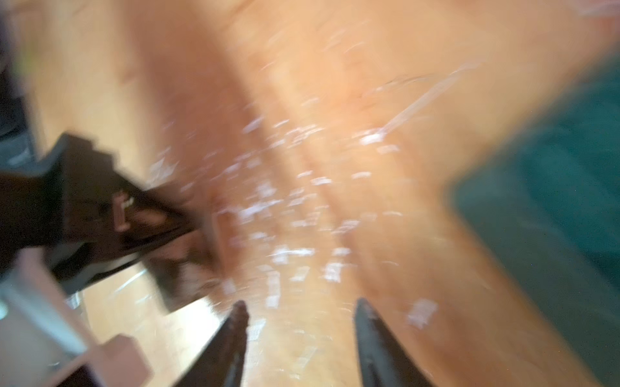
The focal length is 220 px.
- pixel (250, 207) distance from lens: 23.6 centimeters
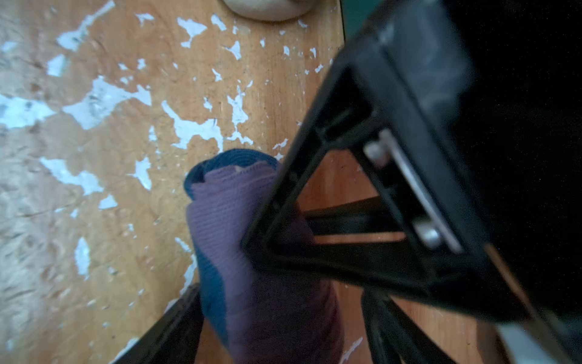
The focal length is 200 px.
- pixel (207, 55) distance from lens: 11.2 centimeters
